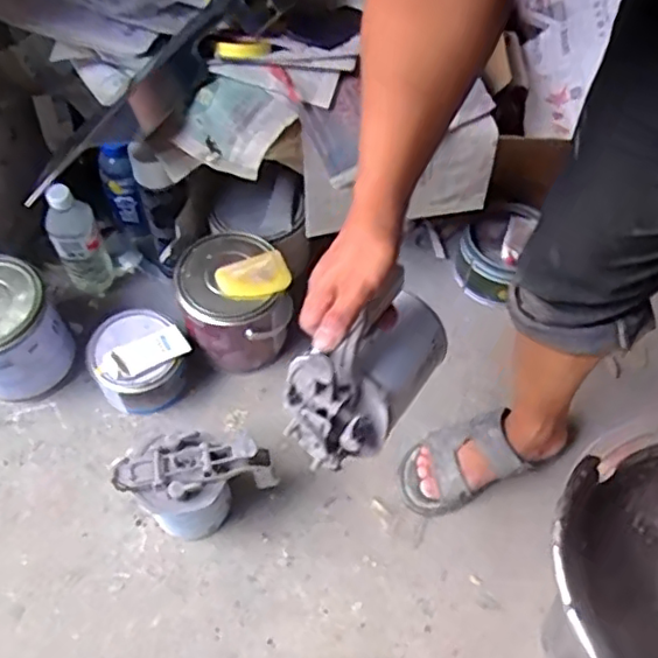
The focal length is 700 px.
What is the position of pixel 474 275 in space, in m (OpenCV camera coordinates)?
(0.239, -0.087, 1.149)

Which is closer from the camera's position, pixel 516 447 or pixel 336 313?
pixel 336 313

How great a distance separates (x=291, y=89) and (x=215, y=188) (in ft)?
0.891

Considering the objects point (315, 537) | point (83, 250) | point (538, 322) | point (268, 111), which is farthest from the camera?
point (83, 250)

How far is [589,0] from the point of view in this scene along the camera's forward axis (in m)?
1.161

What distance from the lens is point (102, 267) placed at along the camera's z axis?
1158 millimetres

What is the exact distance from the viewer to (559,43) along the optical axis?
1.191 m

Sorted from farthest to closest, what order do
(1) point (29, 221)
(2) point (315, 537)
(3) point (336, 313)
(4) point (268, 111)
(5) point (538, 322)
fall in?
(1) point (29, 221), (2) point (315, 537), (4) point (268, 111), (5) point (538, 322), (3) point (336, 313)

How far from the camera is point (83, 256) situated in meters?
1.092

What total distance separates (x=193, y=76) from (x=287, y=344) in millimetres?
428

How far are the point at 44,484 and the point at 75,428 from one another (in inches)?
3.60

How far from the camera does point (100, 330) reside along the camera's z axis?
3.392 ft

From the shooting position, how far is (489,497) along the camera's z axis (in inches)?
39.73

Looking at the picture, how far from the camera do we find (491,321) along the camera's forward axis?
1.150 m

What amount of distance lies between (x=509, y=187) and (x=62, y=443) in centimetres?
80.6

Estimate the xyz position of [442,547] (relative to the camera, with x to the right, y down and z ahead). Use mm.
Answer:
(158, 303, 973)

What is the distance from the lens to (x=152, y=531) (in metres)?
0.976

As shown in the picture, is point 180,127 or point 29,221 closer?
point 180,127

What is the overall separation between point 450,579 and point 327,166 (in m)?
0.576

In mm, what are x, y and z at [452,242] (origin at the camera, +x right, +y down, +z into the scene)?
(221, -156, 1255)

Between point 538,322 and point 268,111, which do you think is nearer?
point 538,322

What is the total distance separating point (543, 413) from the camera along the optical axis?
91.5cm

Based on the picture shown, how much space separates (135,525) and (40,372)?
0.889 ft
